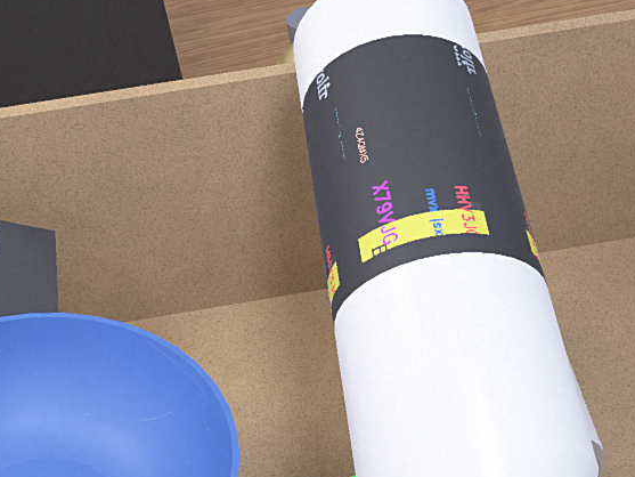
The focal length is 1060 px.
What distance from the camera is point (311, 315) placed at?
0.68 m

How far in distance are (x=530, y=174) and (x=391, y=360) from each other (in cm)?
30.6

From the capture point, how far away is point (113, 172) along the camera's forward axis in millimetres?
618

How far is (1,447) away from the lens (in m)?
0.50

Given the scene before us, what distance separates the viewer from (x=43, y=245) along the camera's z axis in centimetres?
59.3

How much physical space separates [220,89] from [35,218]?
0.14m

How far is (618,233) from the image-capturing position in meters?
0.69

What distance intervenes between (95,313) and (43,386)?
0.575 ft

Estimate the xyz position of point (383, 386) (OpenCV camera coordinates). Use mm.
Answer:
(24, 53, 375)

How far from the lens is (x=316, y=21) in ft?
1.59

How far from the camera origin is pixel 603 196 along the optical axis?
67.0cm

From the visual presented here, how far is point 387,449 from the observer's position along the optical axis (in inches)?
14.34

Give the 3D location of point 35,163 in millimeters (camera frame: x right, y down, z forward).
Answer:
(-159, -42, 608)

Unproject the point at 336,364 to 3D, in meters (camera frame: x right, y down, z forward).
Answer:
(0.012, 0.077, 0.645)

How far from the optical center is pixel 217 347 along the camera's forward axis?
66.9cm
